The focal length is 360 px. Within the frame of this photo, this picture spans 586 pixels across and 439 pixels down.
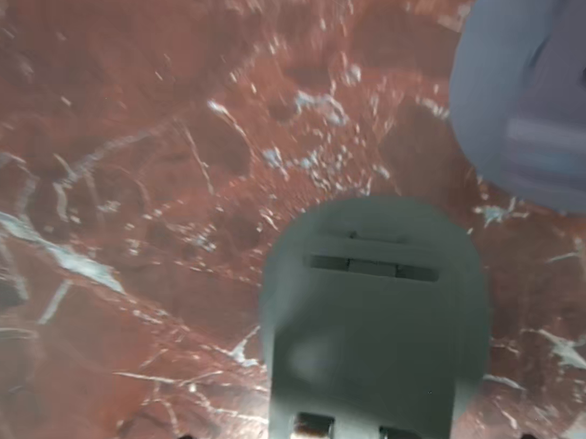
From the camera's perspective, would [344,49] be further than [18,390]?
No

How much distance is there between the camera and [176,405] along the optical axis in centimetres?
14.7

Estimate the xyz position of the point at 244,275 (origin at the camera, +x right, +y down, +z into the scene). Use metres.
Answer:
(-0.017, 0.020, 0.142)

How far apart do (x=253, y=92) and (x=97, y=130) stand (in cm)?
6.5

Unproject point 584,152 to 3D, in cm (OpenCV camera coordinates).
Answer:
(6.6, -1.4, 7.3)

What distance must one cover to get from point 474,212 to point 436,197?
0.014 meters

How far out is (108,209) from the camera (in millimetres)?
159

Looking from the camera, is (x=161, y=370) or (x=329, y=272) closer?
(x=329, y=272)

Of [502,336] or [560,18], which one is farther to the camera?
[502,336]

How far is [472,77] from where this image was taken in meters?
0.120

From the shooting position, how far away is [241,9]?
14.6 centimetres

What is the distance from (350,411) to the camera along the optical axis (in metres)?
0.111

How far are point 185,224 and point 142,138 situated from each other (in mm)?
35

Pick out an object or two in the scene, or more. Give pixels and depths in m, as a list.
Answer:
- stand [371,332]: 0.108 m

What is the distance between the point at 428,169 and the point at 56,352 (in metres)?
0.163

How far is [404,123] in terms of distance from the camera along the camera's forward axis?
0.127 m

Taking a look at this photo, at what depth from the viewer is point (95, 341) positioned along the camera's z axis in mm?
158

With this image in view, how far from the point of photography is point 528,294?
112 mm
